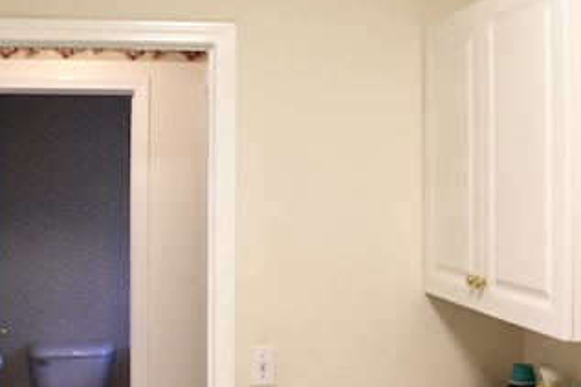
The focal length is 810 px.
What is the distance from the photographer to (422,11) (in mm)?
2362

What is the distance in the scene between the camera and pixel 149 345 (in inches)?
134

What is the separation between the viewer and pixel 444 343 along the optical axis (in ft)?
7.86

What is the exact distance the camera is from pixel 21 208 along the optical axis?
472cm

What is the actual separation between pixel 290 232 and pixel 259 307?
229mm

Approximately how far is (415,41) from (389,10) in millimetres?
117

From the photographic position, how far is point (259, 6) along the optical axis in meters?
2.28

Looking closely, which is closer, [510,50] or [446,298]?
[510,50]

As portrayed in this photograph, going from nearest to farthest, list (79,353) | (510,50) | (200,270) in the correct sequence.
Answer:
1. (510,50)
2. (200,270)
3. (79,353)

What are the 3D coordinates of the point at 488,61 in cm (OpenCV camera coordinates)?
(48, -32, 195)

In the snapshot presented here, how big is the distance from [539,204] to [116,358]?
3568 mm

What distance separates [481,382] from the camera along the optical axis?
2.43 meters

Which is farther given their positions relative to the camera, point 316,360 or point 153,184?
point 153,184

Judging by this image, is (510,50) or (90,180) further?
(90,180)

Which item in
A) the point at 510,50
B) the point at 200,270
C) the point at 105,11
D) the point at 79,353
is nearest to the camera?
the point at 510,50

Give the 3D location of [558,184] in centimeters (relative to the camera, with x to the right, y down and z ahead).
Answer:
(54, -2, 166)

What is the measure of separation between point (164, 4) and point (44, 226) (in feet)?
9.32

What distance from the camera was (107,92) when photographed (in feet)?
11.3

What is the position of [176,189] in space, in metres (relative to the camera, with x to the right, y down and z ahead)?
(-0.49, -0.02, 3.45)

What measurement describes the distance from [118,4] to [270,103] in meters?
0.50

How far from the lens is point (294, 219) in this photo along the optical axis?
2302mm

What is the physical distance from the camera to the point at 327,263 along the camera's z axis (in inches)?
91.5

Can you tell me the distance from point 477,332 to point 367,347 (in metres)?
0.34
